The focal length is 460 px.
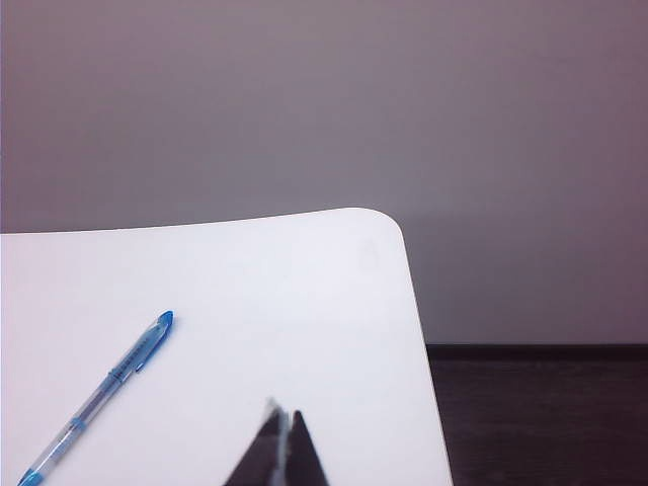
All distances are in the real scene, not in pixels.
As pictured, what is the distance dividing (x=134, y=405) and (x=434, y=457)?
205 mm

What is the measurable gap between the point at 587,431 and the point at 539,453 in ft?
0.456

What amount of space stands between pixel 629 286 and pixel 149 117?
41.27 inches

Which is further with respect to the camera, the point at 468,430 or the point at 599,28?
the point at 468,430

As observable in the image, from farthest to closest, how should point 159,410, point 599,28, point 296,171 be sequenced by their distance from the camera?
1. point 296,171
2. point 599,28
3. point 159,410

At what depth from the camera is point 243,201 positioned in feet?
2.906

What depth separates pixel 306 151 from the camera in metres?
0.813

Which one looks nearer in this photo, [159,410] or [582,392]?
[159,410]

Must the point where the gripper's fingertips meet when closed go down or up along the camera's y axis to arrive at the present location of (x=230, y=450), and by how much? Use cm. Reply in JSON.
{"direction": "down", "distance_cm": 9.6}

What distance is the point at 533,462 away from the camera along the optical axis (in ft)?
3.429

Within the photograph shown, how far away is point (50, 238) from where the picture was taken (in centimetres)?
47.7

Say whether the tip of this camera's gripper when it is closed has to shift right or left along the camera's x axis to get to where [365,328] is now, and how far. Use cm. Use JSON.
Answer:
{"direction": "right", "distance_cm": 3.7}

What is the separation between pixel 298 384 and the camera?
0.333 metres

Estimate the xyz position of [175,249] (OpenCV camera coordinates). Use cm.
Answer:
(-15.3, 0.8, 45.8)

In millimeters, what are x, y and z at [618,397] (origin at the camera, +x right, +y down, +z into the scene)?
(722, 390, 1156)

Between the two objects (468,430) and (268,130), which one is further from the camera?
(468,430)

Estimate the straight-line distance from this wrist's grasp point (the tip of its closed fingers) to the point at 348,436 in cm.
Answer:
22.4

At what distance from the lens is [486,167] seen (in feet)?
2.718

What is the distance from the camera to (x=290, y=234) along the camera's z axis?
0.472 metres

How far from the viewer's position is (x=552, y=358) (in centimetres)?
124.7

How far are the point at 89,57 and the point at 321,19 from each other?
1.193ft

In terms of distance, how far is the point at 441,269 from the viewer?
0.998 m

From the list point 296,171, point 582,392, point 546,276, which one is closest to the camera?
point 296,171

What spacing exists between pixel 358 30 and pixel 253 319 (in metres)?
0.493

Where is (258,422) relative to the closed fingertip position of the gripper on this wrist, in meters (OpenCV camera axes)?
(-0.039, 0.084, 0.214)

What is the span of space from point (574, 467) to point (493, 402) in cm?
21.3

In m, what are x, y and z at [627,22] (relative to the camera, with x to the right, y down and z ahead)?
(0.432, -0.318, 0.667)
